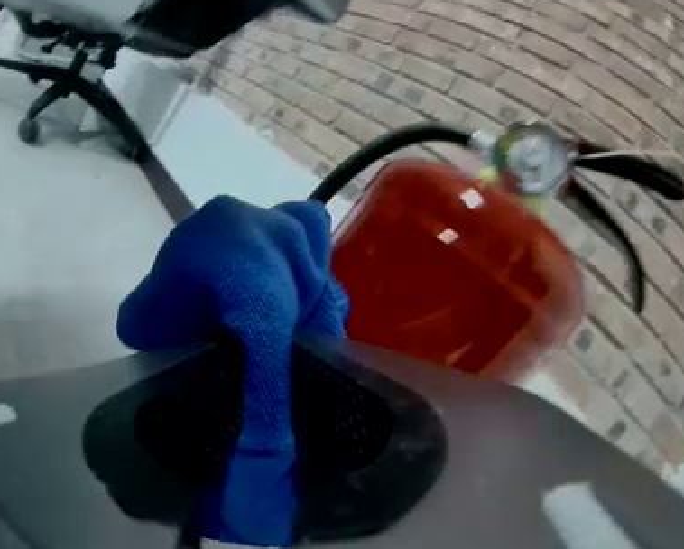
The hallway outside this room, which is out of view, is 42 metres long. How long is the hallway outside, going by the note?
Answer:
42 metres
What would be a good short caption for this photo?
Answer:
A blue gripper beside a red fire extinguisher.
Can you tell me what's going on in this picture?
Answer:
A blue, fabric-textured gripper is in front of a red fire extinguisher near a brick wall, with part of a wheeled chair in the upper left.
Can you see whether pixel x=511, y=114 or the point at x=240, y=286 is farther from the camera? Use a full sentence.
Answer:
In this photo, of pixel x=511, y=114 and the point at x=240, y=286, the more distant one is pixel x=511, y=114.
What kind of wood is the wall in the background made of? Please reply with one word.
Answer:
Brick
